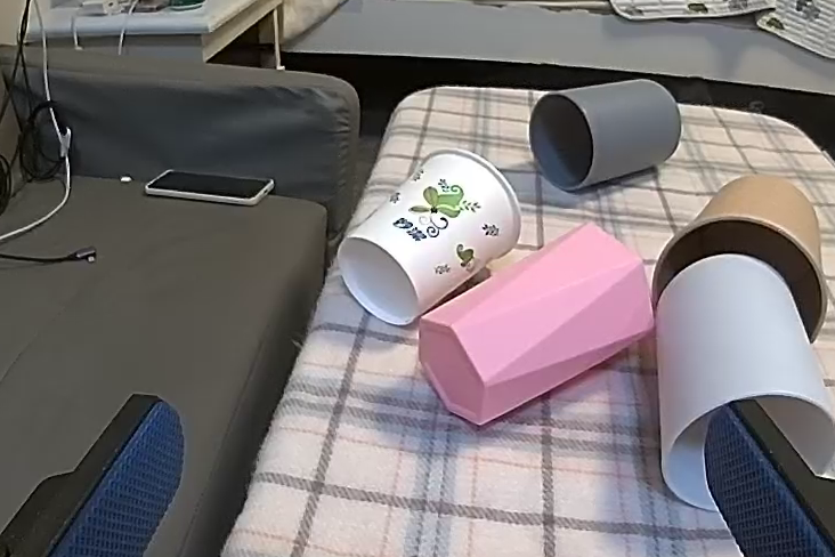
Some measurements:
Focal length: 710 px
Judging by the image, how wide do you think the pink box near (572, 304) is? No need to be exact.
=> about 6 cm
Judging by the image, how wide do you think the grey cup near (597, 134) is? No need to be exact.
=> about 7 cm
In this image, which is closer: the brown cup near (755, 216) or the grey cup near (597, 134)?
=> the brown cup
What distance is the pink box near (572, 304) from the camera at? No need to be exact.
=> about 30 cm
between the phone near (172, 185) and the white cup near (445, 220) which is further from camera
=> the phone
